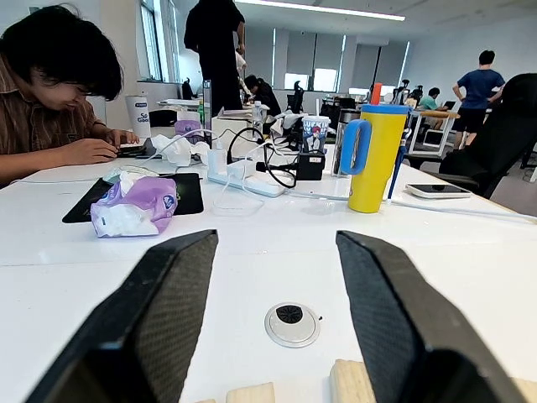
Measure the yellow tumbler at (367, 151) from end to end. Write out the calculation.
Actual size ~ 20.9 cm
Endpoints: (352, 208), (381, 105)
Size in the image = sqrt((381 - 352)**2 + (208 - 105)**2) = 107 px
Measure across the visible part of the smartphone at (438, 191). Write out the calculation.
Actual size ~ 17.4 cm
Endpoints: (408, 191), (471, 192)
Size in the image = sqrt((471 - 408)**2 + (192 - 191)**2) = 63 px
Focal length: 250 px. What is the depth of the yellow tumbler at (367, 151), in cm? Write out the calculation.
Depth = focal length * actual size / size in the image = 250 * 20.9 / 107 = 48.8 cm
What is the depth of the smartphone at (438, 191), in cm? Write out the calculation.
Depth = focal length * actual size / size in the image = 250 * 17.4 / 63 = 69.0 cm
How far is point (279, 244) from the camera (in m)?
0.416
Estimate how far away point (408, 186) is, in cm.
66.9
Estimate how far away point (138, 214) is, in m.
0.404
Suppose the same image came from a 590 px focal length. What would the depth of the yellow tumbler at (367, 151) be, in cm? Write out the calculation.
Depth = focal length * actual size / size in the image = 590 * 20.9 / 107 = 115.2 cm
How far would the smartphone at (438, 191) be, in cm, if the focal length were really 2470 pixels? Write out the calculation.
Depth = focal length * actual size / size in the image = 2470 * 17.4 / 63 = 682.2 cm
